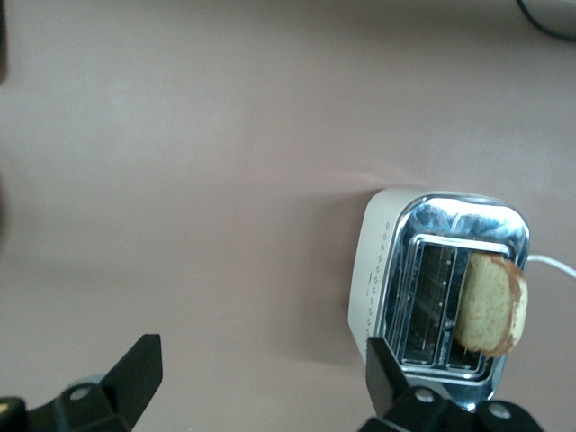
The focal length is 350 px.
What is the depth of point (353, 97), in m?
0.530
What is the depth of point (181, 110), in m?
0.529
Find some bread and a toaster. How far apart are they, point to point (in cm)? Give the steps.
Bread: pixel (490, 319), depth ≈ 36.1 cm
Toaster: pixel (418, 234), depth ≈ 37.4 cm
Gap in the image plane ≈ 11.3 cm
Depth gap = 37.4 - 36.1 = 1.3 cm
Total distance = √(gap in the image plane² + depth gap²) = √(11.3² + 1.3²) = 11.4 cm
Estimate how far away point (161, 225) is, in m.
0.549
